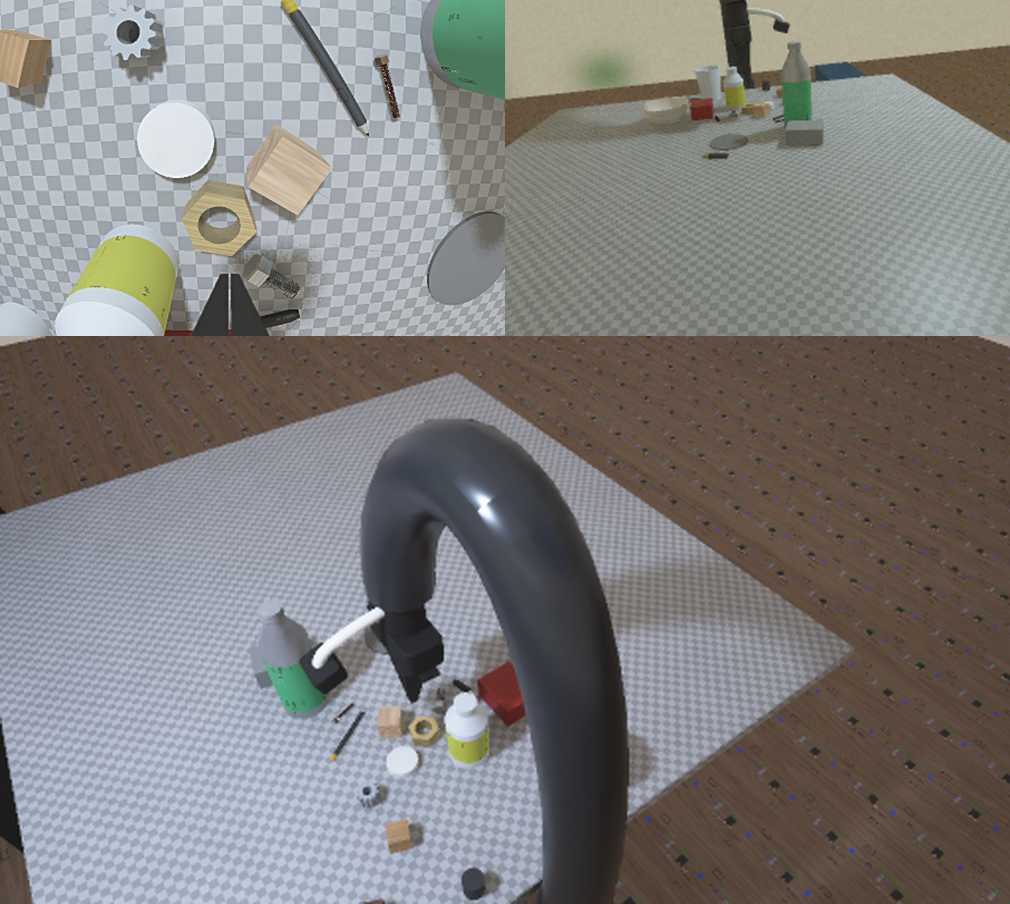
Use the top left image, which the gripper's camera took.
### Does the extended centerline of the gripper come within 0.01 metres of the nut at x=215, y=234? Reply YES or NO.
NO

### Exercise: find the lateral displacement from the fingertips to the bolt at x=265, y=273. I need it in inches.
0.9 inches right

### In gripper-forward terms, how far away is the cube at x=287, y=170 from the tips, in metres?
roughly 0.051 metres

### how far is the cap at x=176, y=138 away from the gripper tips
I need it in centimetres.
roughly 8.7 centimetres

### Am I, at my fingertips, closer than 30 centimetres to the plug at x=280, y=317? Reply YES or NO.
YES

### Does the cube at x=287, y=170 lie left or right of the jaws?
right

